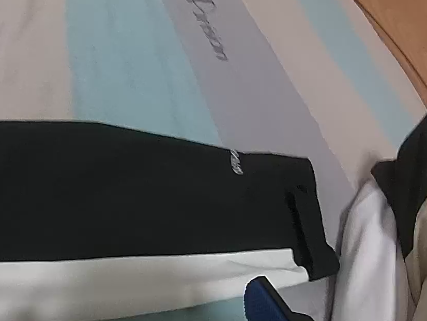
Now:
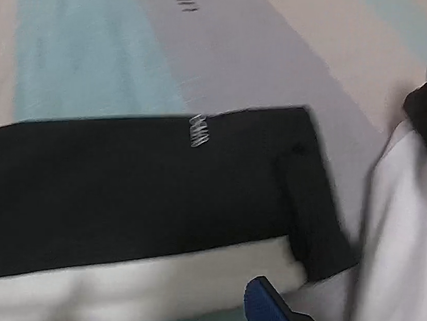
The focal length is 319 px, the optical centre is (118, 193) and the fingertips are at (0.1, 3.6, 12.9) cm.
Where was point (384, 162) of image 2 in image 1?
[359, 205]
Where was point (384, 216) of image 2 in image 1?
[358, 241]
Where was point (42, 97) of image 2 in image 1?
[99, 103]
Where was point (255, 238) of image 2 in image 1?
[267, 248]
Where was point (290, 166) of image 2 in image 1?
[298, 200]
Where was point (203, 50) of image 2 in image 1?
[232, 97]
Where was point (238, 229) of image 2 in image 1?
[254, 239]
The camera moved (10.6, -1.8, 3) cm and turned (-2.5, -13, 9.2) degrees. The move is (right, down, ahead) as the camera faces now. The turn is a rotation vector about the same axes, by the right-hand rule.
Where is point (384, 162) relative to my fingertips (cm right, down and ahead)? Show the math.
Same point in image 1: (359, 205)
Lens distortion: too large to triangulate
Estimated depth ≈ 16.1 cm
Right of the camera ≈ 18.2 cm
Down from the camera ≈ -2.1 cm
From the fingertips = (right, down, depth) - fingertips = (18.2, -2.1, 16.1) - (0.1, 3.6, 12.9) = (18.1, -5.7, 3.2) cm
Would closing now pinch that exact spot? no
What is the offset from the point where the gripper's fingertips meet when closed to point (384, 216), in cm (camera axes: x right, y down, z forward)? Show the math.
Same point in image 1: (358, 241)
Lens distortion: too large to triangulate
Estimated depth ≈ 13.9 cm
Right of the camera ≈ 15.7 cm
Down from the camera ≈ 1.4 cm
From the fingertips = (right, down, depth) - fingertips = (15.7, 1.4, 13.9) - (0.1, 3.6, 12.9) = (15.6, -2.2, 1.0) cm
Would closing now pinch that exact spot? no
